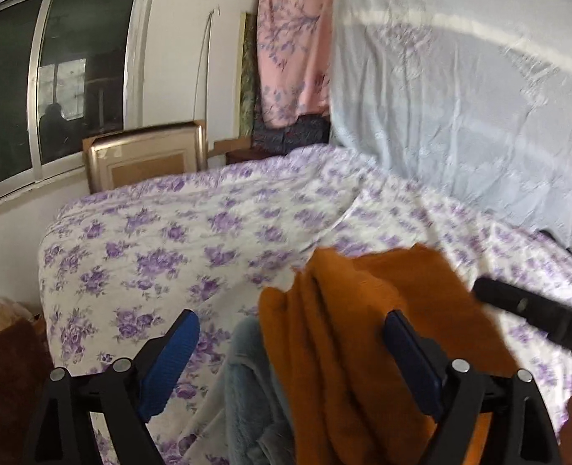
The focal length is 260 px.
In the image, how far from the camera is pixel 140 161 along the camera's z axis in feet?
3.508

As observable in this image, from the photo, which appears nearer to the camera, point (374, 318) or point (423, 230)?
point (374, 318)

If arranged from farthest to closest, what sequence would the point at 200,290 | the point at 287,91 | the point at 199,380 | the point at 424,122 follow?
1. the point at 287,91
2. the point at 424,122
3. the point at 200,290
4. the point at 199,380

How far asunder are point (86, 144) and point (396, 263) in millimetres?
1267

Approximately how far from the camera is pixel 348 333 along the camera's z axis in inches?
4.58

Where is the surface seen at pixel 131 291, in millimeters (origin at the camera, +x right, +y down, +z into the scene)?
(-189, 70, 262)

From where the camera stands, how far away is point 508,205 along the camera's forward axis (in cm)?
57.0

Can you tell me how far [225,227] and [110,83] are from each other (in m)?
1.192

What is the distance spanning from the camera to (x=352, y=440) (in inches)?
3.11

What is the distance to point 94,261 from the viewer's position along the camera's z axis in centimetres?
29.5

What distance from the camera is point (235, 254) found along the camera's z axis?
0.366 meters

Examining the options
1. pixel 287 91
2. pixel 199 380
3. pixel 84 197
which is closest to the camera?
pixel 199 380

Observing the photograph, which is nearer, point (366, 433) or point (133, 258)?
point (366, 433)

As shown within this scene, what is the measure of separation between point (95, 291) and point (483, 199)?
3.188ft

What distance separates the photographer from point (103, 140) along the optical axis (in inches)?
35.18

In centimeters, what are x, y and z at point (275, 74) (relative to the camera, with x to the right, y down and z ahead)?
(-6.0, -83.6, 116.4)

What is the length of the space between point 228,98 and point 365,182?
1.003 metres

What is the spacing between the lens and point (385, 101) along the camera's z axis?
2.457 ft

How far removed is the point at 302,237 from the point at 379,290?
0.923ft

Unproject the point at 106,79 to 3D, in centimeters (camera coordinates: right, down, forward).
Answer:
(-90.8, -78.5, 87.3)

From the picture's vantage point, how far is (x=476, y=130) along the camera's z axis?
57.5 cm

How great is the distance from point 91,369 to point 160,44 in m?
1.378

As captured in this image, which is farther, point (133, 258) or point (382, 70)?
point (382, 70)
